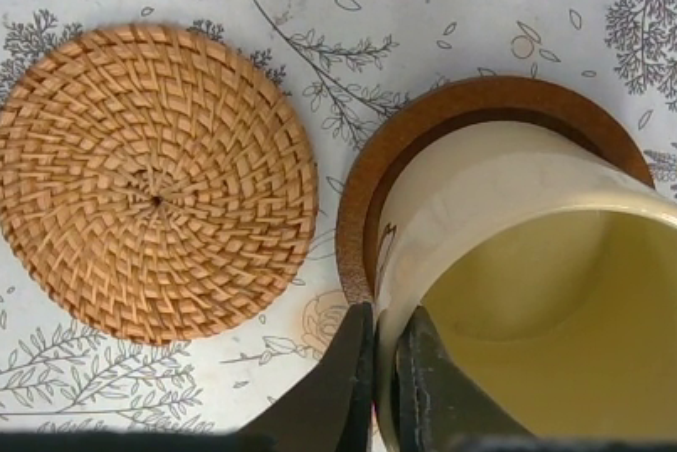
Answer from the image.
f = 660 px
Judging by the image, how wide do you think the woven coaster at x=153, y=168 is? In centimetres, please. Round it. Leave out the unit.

10

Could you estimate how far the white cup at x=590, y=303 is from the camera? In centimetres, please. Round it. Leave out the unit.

22

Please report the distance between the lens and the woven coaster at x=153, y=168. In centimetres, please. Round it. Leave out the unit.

21

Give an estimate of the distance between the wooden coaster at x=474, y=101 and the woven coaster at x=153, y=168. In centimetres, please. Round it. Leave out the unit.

11

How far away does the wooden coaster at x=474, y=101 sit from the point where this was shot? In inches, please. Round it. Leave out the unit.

8

